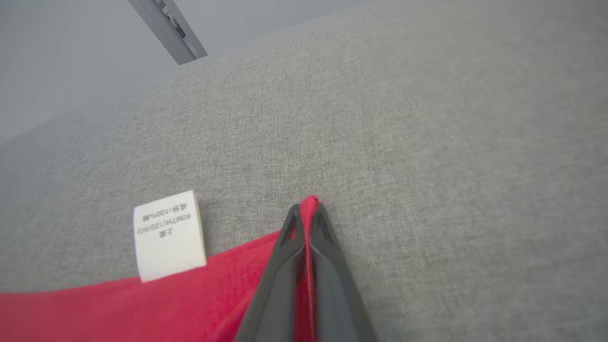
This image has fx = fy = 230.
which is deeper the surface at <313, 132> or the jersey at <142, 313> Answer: the surface at <313, 132>
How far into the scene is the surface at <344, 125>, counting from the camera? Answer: about 11.6 centimeters
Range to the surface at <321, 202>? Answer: about 9.5 centimeters
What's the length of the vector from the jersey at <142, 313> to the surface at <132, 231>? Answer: about 4.0 centimeters
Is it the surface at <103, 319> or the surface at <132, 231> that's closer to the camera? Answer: the surface at <103, 319>
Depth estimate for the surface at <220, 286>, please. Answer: about 8.6 centimeters
